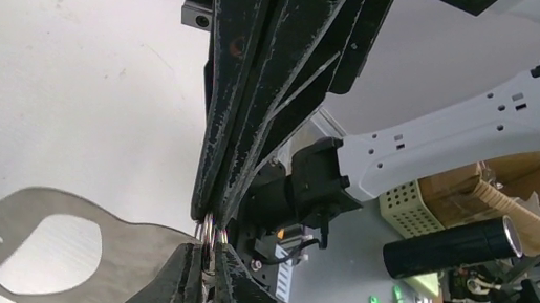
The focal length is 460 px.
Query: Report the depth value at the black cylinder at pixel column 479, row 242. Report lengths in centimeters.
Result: 75.4
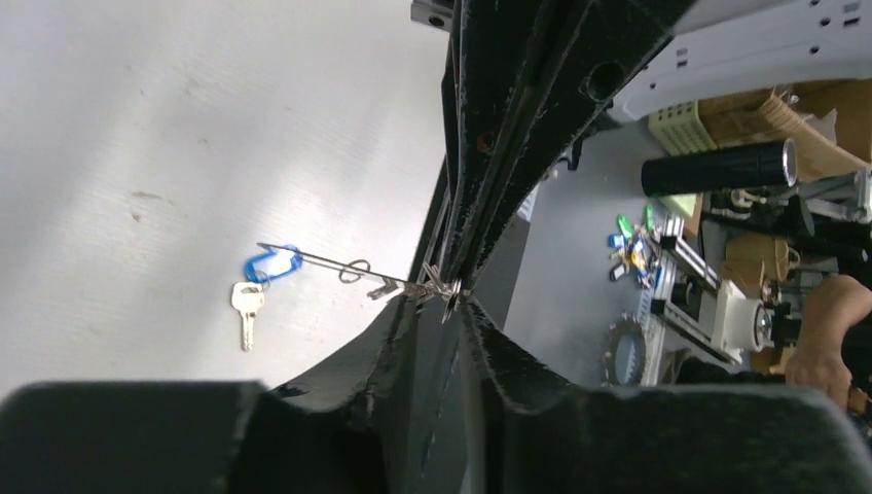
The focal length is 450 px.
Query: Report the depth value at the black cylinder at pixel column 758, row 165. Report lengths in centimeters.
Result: 67.1
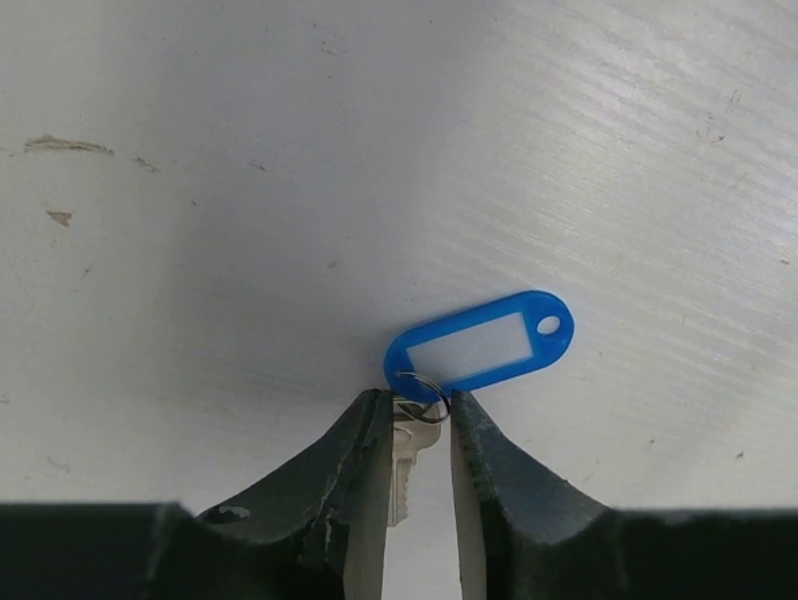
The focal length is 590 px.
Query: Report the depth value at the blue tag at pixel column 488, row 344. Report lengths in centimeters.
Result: 14.9
